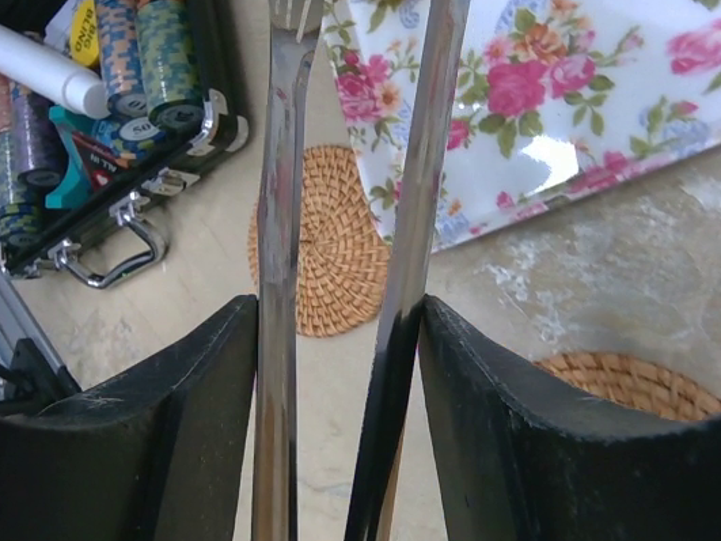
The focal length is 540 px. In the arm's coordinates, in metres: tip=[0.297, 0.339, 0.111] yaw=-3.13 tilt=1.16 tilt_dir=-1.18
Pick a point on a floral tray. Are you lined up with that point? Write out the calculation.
Floral tray: at (614, 61)
Where the gripper would land, going straight down: (338, 307)
Error right in the image ≈ 0.057 m
Error up in the image ≈ 0.088 m
Image right, in the arm's axes = (cos(yaw), sin(yaw)) = (cos(-3.13), sin(-3.13)) = (-1.000, -0.012)
Image up, in the arm's axes = (-sin(yaw), cos(yaw)) = (0.012, -1.000)
Move = error right × image right + error up × image up = 0.057 × (-1.000, -0.012) + 0.088 × (0.012, -1.000) = (-0.056, -0.089) m
Target = tip + move = (0.297, 0.339) + (-0.056, -0.089) = (0.241, 0.250) m
Length of the move = √((-0.056)² + (-0.089)²) = 0.105 m
Lined up (within 0.02 m)? 0.105 ≥ 0.02, so no
